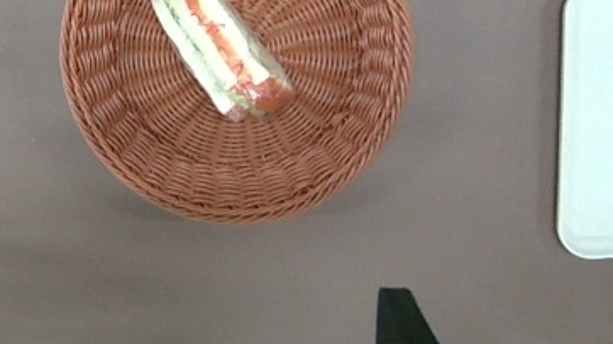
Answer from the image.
end effector lateral offset to the basket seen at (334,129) (centimeters) = right: 10.1
end effector aim correction toward the sandwich (centimeters) = right: 0.1, up: 2.9
remaining TCP advance to the basket (centimeters) = 42.1
